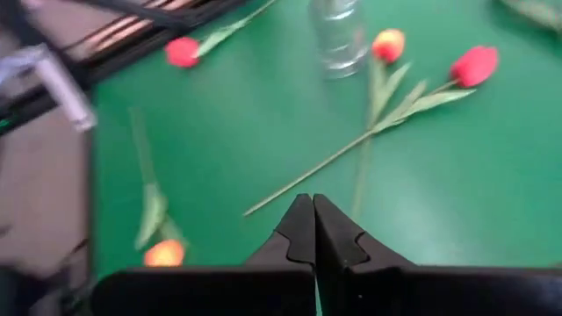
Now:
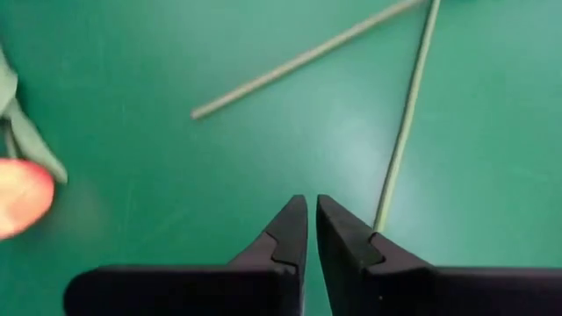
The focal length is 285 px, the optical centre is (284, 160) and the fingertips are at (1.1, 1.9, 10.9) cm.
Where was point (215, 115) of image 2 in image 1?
[255, 213]
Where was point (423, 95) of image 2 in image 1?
[365, 200]
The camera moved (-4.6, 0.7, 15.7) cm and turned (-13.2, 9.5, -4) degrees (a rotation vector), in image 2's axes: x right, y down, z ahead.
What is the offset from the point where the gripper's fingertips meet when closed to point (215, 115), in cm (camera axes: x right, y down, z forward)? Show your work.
Match in image 1: (255, 213)
Lens distortion: small
Corrected for the turn = (255, 213) rotated by (13.2, -9.5, 4) degrees = (205, 143)
Shift in y = 143 - 115 = 28 px
Pixels from centre = 143 - 160 = -17 px
Depth = (focal length * move down - pixels from centre * move ahead) / shift = (285 * 0.7 - (-17) * 15.7) / 28 = (199.5 - (-266.9)) / 28 = 466.4 / 28 = 16.7 cm
Right of the camera = (x - centre x) * depth / focal length = (215 - 284) * 16.7 / 285 = -4.0 cm
Down from the camera = (y - centre y) * depth / focal length = (115 - 160) * 16.7 / 285 = -2.6 cm
Offset = (right, down, depth) - fingertips = (-4.0, -2.6, 16.7) - (1.1, 1.9, 10.9) = (-5.1, -4.5, 5.8) cm
If I closed now, would that point be between the fingertips? no
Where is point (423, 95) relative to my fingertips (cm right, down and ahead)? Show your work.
Match in image 1: (365, 200)
Lens distortion: small
Corrected for the turn = (365, 200) rotated by (13.2, -9.5, 4) degrees = (315, 137)
Shift in x = 315 - 423 = -108 px
Pixels from centre = 315 - 284 = 31 px
Depth = (focal length * move right - pixels from centre * move ahead) / shift = (285 * (-4.6) - 31 * 15.7) / (-108) = (-1311 - 486.7) / (-108) = -1797.7 / (-108) = 16.6 cm
Right of the camera = (x - centre x) * depth / focal length = (423 - 284) * 16.6 / 285 = 8.1 cm
Down from the camera = (y - centre y) * depth / focal length = (95 - 160) * 16.6 / 285 = -3.8 cm
Offset = (right, down, depth) - fingertips = (8.1, -3.8, 16.6) - (1.1, 1.9, 10.9) = (7.0, -5.7, 5.7) cm
If I closed now, would that point be between the fingertips? no
